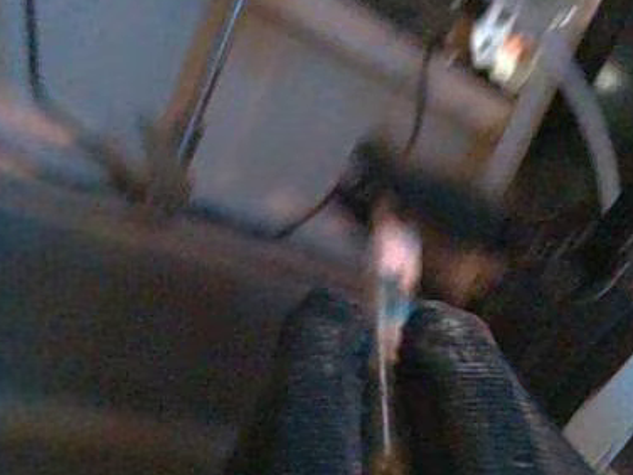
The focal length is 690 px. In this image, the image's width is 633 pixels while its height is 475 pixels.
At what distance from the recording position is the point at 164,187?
1.785 ft

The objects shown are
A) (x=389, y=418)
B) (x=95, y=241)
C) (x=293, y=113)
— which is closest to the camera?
(x=389, y=418)

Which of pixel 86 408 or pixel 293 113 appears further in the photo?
pixel 293 113

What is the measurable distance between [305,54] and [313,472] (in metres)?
0.604

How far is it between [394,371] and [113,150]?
1.729ft

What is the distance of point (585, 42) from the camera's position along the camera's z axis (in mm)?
633

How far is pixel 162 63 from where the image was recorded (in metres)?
0.572

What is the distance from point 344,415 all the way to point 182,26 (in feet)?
1.800

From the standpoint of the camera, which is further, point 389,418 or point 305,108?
point 305,108

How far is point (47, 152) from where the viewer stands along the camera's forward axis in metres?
0.550

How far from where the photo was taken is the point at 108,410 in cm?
54.6

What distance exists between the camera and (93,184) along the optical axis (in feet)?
1.866

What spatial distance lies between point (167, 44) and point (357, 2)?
179 millimetres

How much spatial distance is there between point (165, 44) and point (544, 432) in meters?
0.553

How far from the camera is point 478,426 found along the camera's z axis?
66 mm

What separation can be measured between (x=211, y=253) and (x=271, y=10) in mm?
216

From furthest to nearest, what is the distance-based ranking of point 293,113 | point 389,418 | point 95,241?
1. point 293,113
2. point 95,241
3. point 389,418

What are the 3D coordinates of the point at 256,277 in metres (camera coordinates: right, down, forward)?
(-0.052, 0.036, 0.585)

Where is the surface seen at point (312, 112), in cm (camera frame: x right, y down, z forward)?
(-0.4, -11.9, 65.9)

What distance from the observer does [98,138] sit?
568 mm

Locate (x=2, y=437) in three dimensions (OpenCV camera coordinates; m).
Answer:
(-0.229, 0.146, 0.480)

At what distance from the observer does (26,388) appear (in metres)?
0.506

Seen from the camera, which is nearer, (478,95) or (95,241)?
(95,241)
